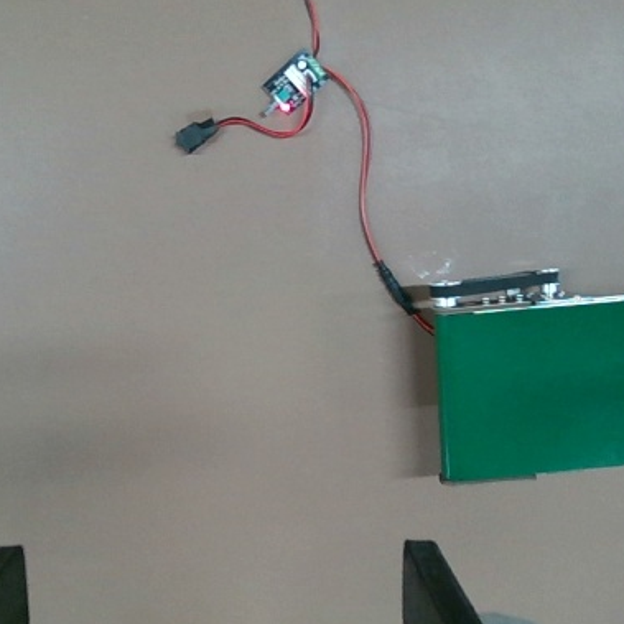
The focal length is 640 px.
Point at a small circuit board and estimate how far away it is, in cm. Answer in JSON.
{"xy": [295, 83], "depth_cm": 56.7}
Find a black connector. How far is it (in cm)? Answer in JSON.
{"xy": [193, 135], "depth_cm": 57.0}
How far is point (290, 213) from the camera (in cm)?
59.4
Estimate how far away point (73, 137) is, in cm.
58.3
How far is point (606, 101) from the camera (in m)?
0.579
